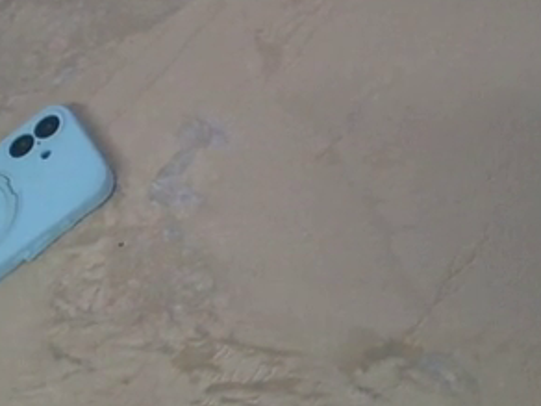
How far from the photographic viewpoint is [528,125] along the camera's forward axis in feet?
1.110

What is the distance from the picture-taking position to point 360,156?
35.3 cm

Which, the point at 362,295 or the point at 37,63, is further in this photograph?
the point at 37,63

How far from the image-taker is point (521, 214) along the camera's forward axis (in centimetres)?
31.9

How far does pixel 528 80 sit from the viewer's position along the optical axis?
1.149 feet

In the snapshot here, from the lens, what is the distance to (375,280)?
0.321 meters

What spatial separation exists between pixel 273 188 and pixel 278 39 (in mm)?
97

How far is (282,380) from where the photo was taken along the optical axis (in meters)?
0.309

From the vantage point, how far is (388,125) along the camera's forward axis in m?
0.358

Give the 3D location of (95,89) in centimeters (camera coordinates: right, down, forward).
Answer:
(-10.5, -6.7, 42.5)

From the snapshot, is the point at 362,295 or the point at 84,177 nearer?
the point at 362,295

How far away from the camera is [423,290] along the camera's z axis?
0.313 meters

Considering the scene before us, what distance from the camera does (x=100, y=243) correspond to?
0.368 metres

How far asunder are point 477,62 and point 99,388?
0.239m

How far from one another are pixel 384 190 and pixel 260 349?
0.093 metres

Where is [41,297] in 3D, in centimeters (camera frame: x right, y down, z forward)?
(-11.6, 4.8, 36.1)

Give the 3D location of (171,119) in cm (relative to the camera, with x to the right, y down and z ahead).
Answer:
(-5.5, -4.6, 39.8)

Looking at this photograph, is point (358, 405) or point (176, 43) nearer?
point (358, 405)

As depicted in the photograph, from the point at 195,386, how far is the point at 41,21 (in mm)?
280

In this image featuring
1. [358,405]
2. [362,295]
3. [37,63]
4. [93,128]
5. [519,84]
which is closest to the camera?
[358,405]

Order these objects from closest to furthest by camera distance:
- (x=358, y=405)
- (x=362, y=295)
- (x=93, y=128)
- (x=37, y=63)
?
(x=358, y=405)
(x=362, y=295)
(x=93, y=128)
(x=37, y=63)

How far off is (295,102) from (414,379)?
0.155m

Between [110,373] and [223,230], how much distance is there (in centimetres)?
8.5
